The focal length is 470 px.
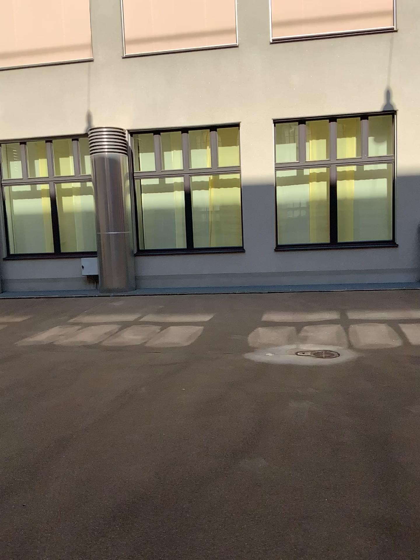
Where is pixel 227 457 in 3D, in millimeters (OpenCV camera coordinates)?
(103, 1111, 2898)

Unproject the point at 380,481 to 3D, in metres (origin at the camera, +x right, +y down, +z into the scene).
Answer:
(0.93, 1.11, 2.56)

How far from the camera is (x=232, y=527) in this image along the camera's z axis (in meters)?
2.19

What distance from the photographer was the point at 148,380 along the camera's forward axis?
4559 millimetres

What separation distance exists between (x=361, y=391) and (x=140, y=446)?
1.99 metres

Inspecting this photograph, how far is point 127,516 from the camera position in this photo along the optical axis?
2316 mm

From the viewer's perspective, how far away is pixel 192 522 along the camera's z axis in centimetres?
224

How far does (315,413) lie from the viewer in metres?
3.59

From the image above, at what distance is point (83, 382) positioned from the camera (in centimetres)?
454

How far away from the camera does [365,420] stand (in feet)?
11.2

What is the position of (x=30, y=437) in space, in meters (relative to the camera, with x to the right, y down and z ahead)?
(-1.28, 1.13, 3.33)

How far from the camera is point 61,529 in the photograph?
7.31 ft

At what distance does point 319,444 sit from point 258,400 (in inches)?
36.6

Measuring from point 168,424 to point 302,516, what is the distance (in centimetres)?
141

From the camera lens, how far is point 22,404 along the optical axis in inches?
157
